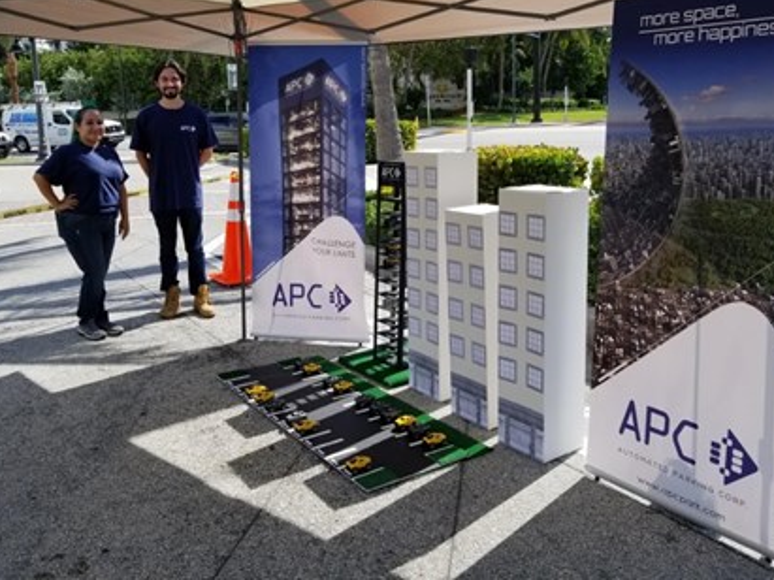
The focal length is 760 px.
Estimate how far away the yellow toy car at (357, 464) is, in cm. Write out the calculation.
Edge pixels: (343, 469), (372, 459)
Actual span ≈ 15.7 cm
Span in the image = √((372 - 343)² + (469 - 459)²) = 31 px
Depth = focal length × actual span / span in the image = 760 × 15.7 / 31 = 384.9 cm
